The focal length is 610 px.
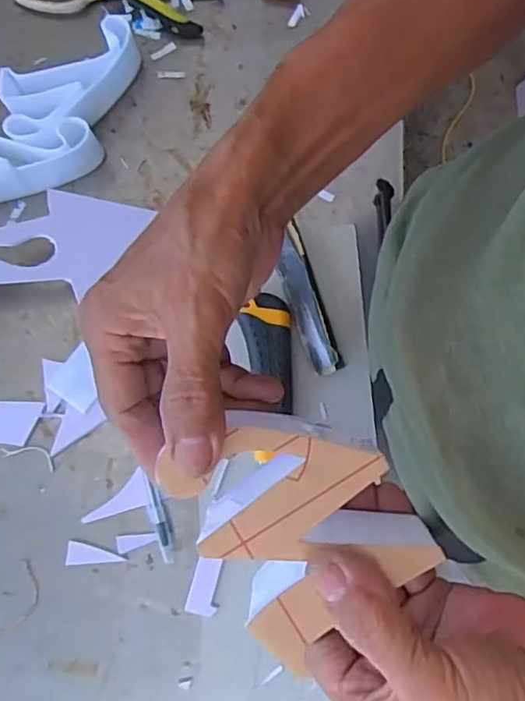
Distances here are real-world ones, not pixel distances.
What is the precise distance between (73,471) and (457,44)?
394 millimetres

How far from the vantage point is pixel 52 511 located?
1.577 ft

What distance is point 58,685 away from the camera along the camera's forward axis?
45.9cm

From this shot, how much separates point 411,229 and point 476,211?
0.291 ft

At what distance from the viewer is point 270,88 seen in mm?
268

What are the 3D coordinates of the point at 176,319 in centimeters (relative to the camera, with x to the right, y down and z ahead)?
(-3.4, -1.3, 24.2)

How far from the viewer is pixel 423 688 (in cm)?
23.0

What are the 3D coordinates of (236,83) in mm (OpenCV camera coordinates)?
(-24, -243, 547)

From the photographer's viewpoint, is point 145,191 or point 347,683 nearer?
point 347,683

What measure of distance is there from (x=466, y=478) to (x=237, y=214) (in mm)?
174

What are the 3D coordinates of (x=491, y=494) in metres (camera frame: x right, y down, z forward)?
(0.111, 0.069, 0.298)

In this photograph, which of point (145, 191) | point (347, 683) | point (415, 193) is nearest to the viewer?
point (347, 683)

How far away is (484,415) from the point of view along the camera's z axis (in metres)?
0.283

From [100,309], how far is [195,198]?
0.203ft

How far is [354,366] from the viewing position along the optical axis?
0.484 meters

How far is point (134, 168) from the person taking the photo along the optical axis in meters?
0.536

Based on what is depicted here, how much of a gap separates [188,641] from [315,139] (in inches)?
14.36

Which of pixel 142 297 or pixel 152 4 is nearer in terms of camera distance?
pixel 142 297

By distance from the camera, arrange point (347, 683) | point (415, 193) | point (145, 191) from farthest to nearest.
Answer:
point (145, 191) > point (415, 193) > point (347, 683)

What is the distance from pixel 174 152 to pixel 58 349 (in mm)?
196

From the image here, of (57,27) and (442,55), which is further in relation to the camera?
(57,27)

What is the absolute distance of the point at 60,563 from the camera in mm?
472

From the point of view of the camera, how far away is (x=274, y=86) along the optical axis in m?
0.269
